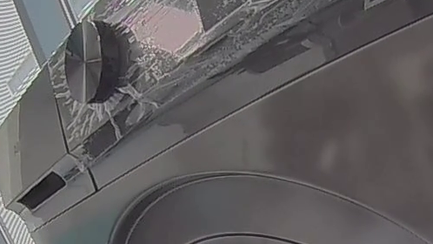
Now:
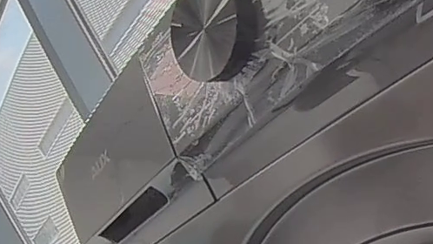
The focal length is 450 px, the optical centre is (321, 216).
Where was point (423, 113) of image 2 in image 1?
[225, 153]
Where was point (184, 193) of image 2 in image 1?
[75, 181]
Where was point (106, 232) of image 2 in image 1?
[22, 200]
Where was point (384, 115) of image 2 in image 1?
[201, 149]
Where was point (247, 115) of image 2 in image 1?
[114, 131]
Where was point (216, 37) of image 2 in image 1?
[91, 71]
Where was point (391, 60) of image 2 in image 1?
[204, 110]
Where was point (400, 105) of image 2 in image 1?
[211, 144]
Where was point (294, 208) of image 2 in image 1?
[149, 206]
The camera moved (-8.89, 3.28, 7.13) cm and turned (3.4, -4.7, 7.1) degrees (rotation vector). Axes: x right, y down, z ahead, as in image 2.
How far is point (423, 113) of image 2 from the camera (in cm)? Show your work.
Same point in image 1: (225, 153)
Lens distortion: small
Without the rotation = (225, 153) rotated by (-3.4, 4.7, -7.1) degrees = (258, 191)
Shift in x = 258 - 423 = -165 px
Pixels from centre = 258 - 321 = -63 px
Depth = (focal length × move right - pixels from centre × move ahead) / shift = (450 × (-8.89) - (-63) × 7.13) / (-165) = (-4000.5 - (-449.19)) / (-165) = -3551.31 / (-165) = 21.5 cm
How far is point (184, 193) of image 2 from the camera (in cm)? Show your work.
Same point in image 1: (75, 181)
Lens distortion: too large to triangulate
Estimated depth ≈ 31.8 cm
